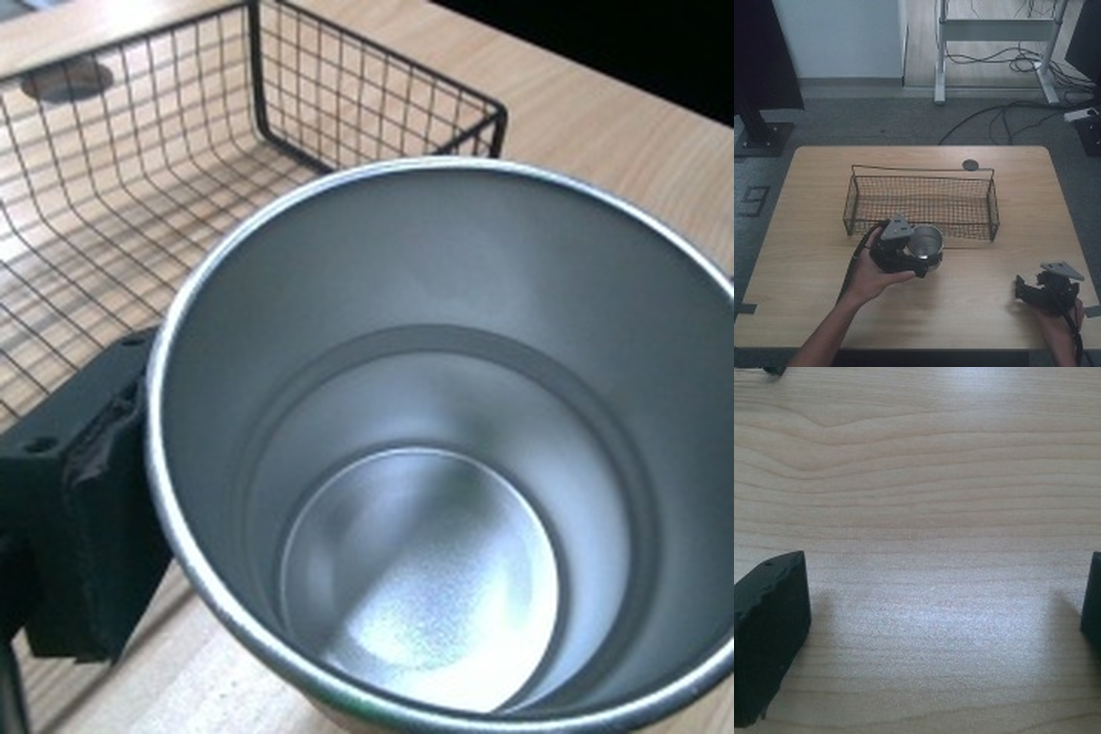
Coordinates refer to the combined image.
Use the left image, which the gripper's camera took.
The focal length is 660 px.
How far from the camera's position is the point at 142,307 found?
28.7 centimetres

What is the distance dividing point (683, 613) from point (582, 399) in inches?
1.49

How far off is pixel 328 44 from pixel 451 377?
393mm

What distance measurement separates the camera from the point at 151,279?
29.6 cm

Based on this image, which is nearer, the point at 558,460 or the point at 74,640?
the point at 74,640

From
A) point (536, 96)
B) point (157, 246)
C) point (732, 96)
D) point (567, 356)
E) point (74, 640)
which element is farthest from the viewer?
point (732, 96)

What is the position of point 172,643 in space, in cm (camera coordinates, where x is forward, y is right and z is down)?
(20.4, -5.7, 8.3)

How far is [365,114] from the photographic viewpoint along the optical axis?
387 millimetres

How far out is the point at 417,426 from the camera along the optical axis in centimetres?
12.5

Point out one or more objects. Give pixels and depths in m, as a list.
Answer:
- steel cup [478, 444]: 0.125 m

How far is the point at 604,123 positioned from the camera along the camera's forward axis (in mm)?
397

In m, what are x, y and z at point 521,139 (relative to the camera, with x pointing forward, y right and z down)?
(0.383, 0.092, -0.134)

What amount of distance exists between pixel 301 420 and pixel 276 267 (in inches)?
1.13

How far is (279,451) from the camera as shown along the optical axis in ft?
0.355

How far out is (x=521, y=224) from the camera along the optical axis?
0.096 meters

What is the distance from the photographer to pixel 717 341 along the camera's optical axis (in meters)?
0.084

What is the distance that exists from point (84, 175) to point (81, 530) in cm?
31.2

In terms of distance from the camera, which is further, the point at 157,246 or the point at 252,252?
the point at 157,246
